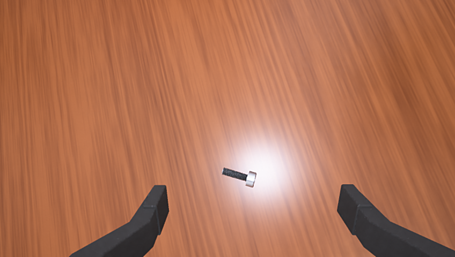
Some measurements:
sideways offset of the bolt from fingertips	left: 3 mm
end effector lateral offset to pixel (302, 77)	right: 45 mm
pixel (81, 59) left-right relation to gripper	left
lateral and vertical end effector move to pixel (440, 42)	right: 144 mm; up: 78 mm
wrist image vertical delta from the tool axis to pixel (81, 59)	up: 64 mm
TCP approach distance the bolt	47 mm
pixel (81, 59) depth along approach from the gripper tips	129 mm
